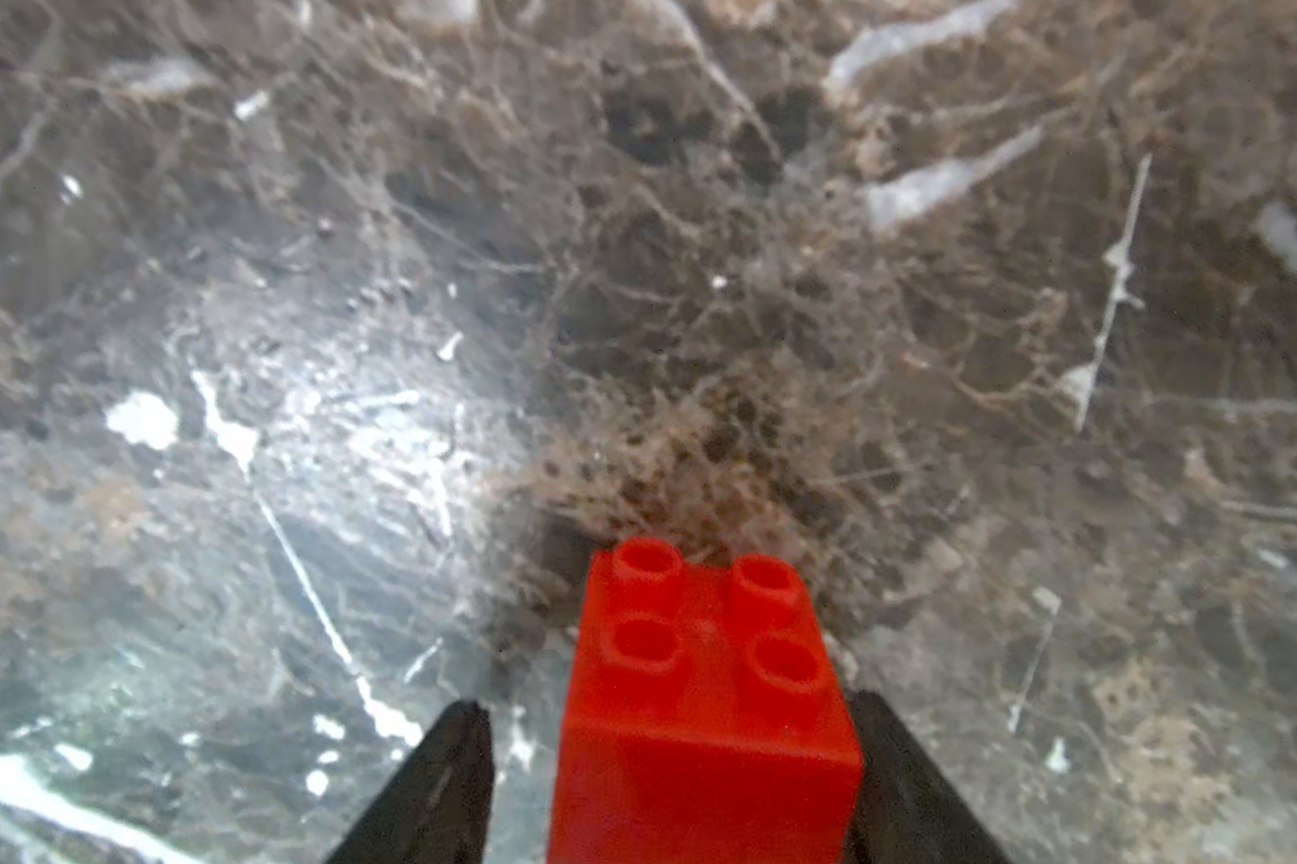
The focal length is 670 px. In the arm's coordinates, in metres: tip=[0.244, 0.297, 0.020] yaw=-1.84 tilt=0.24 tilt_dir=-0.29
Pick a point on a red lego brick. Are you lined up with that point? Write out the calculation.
Red lego brick: at (705, 719)
Going straight down, the gripper lands at: (668, 733)
Error right in the picture ≈ 0.003 m
Error up in the picture ≈ 0.018 m
Picture right, in the arm's axes = (cos(yaw), sin(yaw)) = (cos(-1.84), sin(-1.84)) = (-0.266, -0.964)
Picture up, in the arm's axes = (-sin(yaw), cos(yaw)) = (0.964, -0.266)
Move = error right × picture right + error up × picture up = 0.003 × (-0.266, -0.964) + 0.018 × (0.964, -0.266) = (0.017, -0.008) m
Goal = tip + move = (0.244, 0.297) + (0.017, -0.008) = (0.261, 0.289) m
Length of the move = √(0.017² + (-0.008)²) = 0.019 m
Lined up (within 0.02 m)? 0.019 < 0.02, so yes
